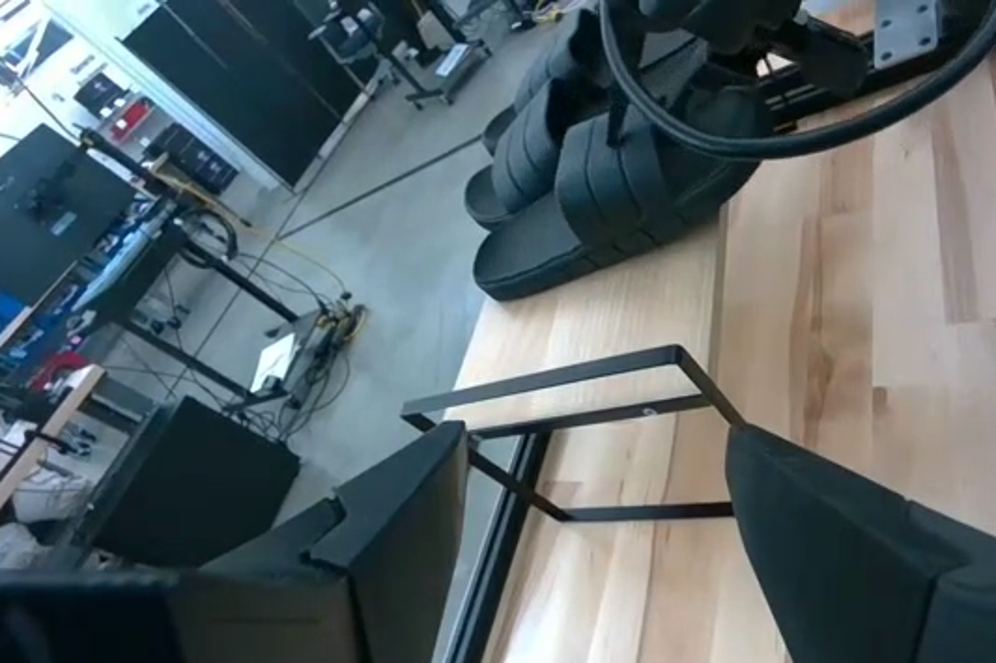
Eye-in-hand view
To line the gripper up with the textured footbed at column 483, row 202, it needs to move 2.5 inches left.
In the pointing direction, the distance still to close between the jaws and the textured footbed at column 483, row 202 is 16.8 inches.
